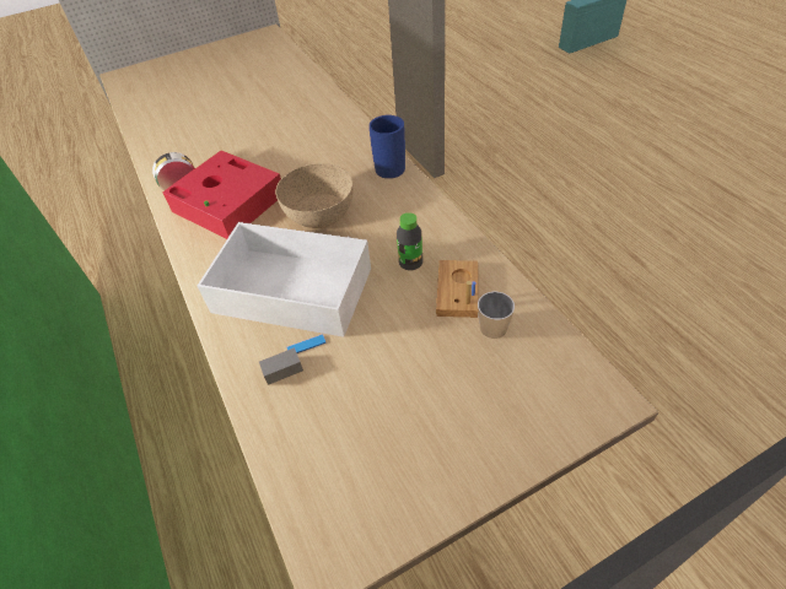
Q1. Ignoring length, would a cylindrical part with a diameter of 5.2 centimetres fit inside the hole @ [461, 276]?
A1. no

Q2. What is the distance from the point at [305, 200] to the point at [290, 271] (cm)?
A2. 19.9

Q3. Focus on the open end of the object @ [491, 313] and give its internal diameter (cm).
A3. 5.4

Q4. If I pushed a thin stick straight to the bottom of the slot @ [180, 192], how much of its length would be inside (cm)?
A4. 0.8

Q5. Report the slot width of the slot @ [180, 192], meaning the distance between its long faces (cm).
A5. 2.5

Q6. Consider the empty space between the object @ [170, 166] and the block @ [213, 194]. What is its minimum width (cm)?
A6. 0.9

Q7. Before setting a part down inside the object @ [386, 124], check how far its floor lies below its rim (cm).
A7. 10.8

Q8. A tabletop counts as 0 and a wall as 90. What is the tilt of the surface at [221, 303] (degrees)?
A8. 90

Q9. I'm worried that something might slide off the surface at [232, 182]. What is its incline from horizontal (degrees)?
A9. 0

